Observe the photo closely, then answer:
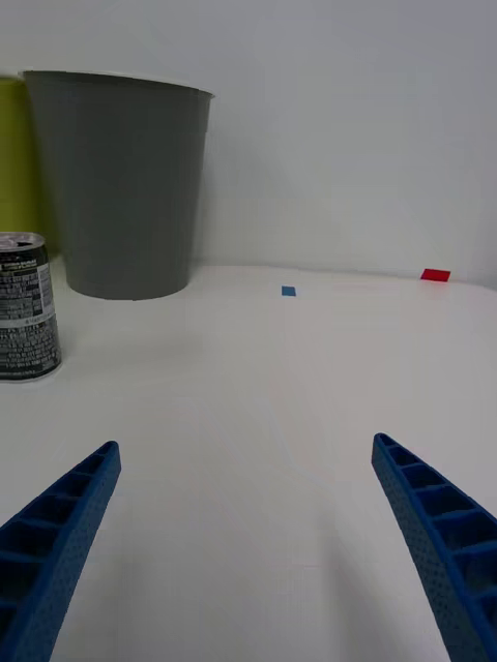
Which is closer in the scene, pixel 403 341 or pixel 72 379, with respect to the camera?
pixel 72 379

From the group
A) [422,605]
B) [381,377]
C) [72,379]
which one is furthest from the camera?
[381,377]

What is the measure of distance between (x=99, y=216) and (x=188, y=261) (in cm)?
13.1

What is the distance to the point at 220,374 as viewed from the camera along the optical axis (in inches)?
13.54

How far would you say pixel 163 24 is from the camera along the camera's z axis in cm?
50.2

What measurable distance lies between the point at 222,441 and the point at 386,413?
131mm

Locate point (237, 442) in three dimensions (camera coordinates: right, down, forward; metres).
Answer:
(-0.004, 0.071, 0.268)

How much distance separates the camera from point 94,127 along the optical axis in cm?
38.7

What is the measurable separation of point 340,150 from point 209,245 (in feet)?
0.768

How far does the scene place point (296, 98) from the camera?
539mm

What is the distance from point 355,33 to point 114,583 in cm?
61.7

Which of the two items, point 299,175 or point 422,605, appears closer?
point 422,605

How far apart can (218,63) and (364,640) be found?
60.1 centimetres

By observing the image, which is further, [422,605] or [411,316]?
[411,316]

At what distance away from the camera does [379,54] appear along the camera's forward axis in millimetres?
512

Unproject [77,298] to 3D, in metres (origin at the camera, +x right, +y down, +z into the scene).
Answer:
(-0.196, -0.042, 0.476)

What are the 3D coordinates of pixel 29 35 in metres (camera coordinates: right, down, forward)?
(-0.272, -0.379, 0.511)

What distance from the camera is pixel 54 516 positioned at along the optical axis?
11.0 cm

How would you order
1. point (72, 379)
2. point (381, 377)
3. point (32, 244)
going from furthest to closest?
1. point (381, 377)
2. point (72, 379)
3. point (32, 244)

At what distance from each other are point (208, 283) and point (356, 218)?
9.80 inches

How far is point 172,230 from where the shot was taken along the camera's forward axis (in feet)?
1.546

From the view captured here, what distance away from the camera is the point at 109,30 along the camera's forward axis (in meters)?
0.507

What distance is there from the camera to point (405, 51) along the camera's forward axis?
510 millimetres
